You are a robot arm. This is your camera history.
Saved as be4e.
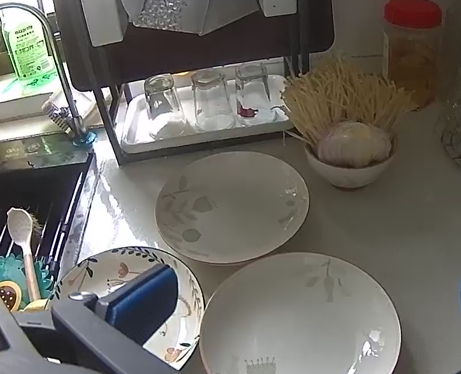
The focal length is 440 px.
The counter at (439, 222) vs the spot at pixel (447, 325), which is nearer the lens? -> The spot at pixel (447, 325)
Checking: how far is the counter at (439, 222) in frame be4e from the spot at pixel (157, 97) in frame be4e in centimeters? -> About 45.2 cm
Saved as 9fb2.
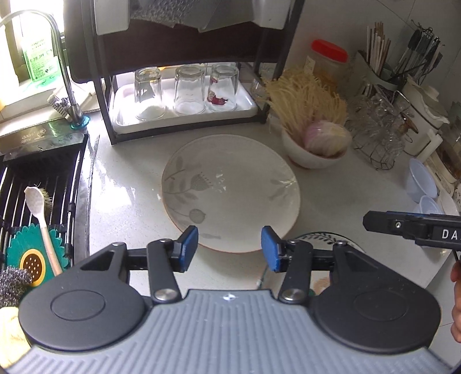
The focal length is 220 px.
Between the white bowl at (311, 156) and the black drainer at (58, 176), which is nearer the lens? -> The white bowl
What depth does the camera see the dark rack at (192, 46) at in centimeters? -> About 31.2 cm
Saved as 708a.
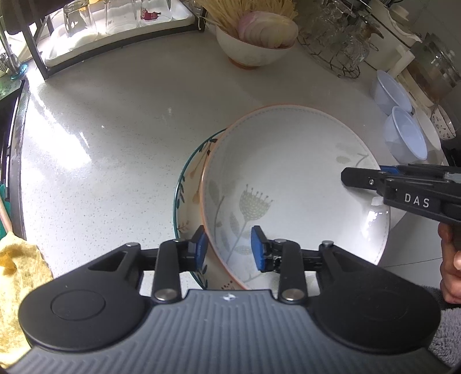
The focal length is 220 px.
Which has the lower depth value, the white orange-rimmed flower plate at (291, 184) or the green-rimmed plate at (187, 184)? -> The green-rimmed plate
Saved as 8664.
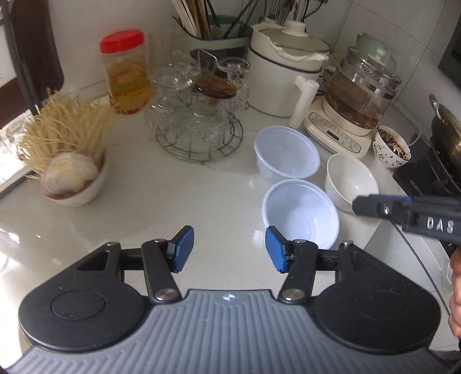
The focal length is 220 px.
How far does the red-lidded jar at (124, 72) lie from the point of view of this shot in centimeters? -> About 35.3 cm
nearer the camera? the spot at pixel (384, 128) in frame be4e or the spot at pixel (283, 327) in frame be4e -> The spot at pixel (283, 327) in frame be4e
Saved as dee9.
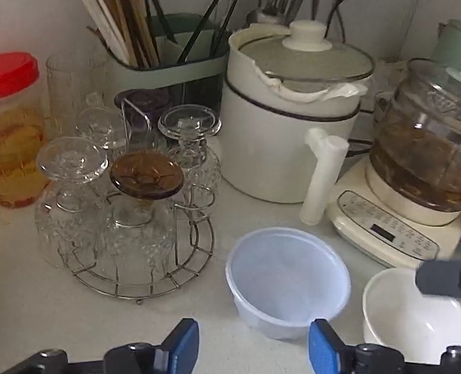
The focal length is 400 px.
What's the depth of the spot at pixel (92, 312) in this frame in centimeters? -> About 35.6 cm
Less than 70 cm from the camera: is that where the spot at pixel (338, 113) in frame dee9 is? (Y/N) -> Y
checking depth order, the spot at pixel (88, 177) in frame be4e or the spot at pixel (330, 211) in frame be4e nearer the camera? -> The spot at pixel (330, 211) in frame be4e
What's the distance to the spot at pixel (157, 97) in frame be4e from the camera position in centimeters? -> About 67.4 cm
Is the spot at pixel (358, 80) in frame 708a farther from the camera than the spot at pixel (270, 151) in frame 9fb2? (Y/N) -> Y
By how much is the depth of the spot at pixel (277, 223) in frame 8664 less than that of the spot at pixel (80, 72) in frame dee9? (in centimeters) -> 11.1 cm
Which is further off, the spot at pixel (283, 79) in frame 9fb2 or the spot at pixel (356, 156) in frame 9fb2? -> The spot at pixel (356, 156) in frame 9fb2
